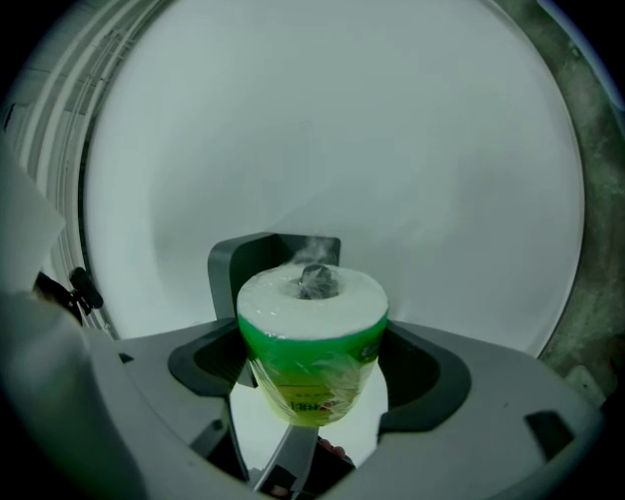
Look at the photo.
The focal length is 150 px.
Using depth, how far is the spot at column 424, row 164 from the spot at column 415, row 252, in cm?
Around 11.6 centimetres.
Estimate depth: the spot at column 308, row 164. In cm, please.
Around 16.4 centimetres.
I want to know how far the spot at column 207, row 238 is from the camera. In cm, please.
Around 19.2 centimetres.
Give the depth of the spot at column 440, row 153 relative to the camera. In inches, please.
Around 5.7 inches.
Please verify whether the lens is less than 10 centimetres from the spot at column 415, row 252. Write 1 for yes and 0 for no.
0
